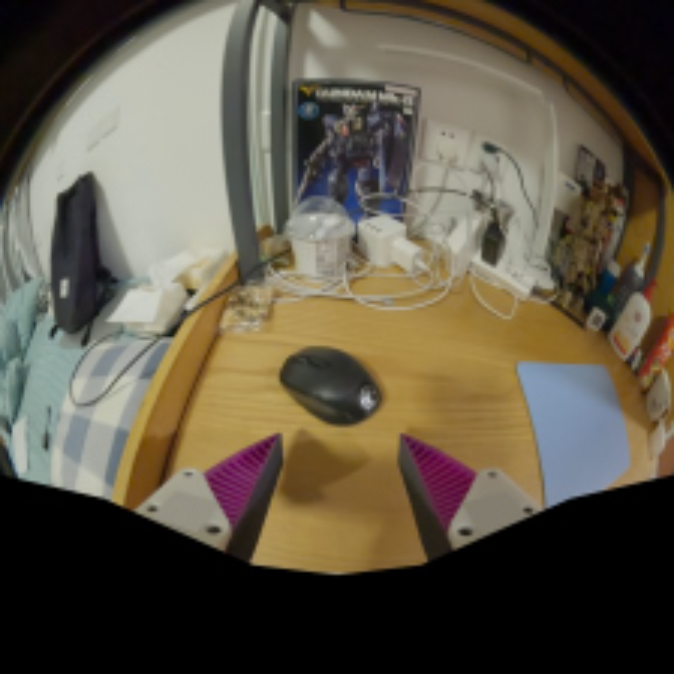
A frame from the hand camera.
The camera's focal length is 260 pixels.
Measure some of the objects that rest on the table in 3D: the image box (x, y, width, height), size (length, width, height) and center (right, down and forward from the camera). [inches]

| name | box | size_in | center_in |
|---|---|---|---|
| black computer mouse | [280, 346, 102, 78] | [3.5, 2.4, 1.3] | [-0.3, 1.9, 9.5] |

